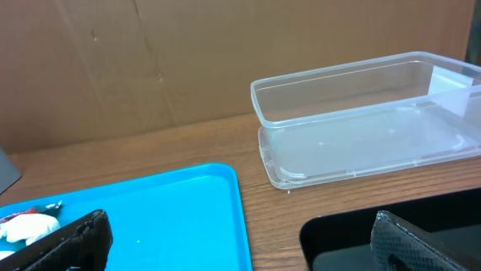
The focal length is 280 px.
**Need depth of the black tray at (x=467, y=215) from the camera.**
Looks like 0.276 m.

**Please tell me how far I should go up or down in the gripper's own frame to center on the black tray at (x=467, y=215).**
The gripper's vertical error to the black tray at (x=467, y=215), expressed in its own frame, is 0.128 m down.

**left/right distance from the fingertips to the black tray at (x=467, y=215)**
Roughly 0.230 m right for the black tray at (x=467, y=215).

